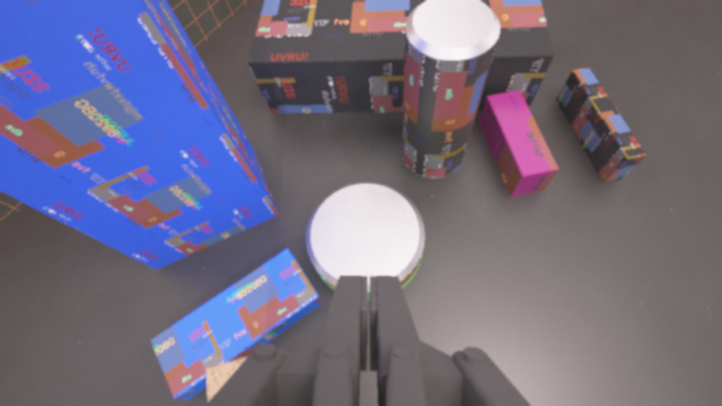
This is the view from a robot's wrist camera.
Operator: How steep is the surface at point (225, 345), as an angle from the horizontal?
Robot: 0°
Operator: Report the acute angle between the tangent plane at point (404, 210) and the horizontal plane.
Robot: 1°
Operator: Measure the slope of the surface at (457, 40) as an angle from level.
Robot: 0°
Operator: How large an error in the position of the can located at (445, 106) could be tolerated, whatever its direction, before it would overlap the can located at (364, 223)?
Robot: 3 centimeters
